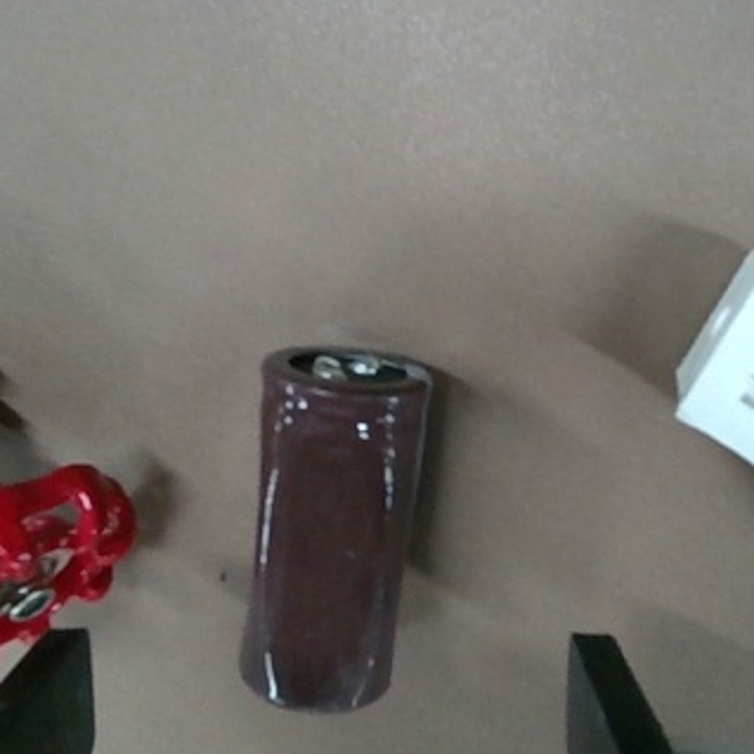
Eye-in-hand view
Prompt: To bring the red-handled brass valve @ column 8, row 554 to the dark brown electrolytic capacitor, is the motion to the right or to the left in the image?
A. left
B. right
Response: B. right

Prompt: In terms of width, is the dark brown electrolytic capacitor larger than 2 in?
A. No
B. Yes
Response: A. No

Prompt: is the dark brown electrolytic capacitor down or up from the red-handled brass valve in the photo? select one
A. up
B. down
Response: A. up

